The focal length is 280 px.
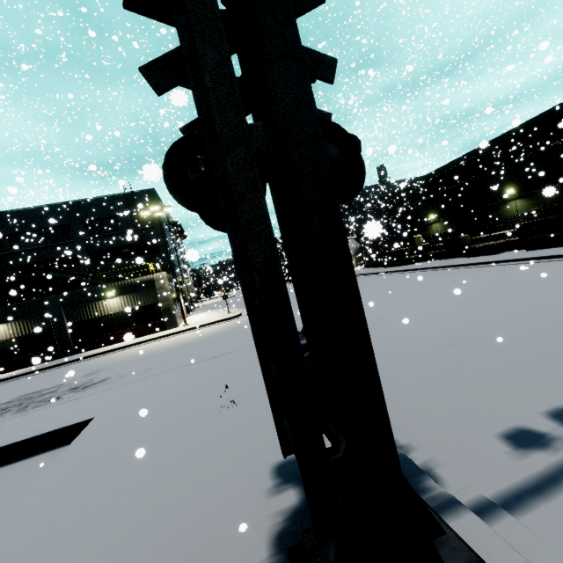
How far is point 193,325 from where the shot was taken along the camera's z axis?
22797mm

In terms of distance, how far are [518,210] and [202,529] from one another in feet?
92.1

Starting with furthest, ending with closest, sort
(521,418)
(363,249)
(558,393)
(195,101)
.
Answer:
(363,249) > (558,393) > (521,418) > (195,101)

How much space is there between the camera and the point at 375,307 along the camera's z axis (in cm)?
1370

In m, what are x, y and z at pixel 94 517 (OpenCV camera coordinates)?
(-2.38, 3.01, 3.59)

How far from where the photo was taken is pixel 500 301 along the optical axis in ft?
31.7

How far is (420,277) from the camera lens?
30.5 ft

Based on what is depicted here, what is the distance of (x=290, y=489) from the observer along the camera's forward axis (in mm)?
3268

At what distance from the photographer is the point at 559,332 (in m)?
6.24

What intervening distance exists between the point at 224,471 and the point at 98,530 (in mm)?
1533

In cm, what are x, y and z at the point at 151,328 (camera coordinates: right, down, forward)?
(-1099, 399, 2384)

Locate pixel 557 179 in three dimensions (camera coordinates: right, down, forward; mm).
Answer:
(18583, -6847, 18969)

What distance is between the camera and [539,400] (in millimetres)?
4172

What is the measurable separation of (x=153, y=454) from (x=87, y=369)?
46.4ft

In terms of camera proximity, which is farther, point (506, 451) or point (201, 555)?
point (506, 451)

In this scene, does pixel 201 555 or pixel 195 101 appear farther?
pixel 201 555

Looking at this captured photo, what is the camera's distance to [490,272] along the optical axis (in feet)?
51.2

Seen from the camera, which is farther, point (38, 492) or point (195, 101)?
point (38, 492)

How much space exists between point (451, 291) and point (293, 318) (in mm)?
14031

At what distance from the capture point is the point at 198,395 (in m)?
6.98

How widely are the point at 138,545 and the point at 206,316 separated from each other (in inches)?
997

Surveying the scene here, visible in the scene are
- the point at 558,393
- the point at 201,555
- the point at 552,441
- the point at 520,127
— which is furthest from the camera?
the point at 520,127

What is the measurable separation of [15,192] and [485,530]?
6120mm
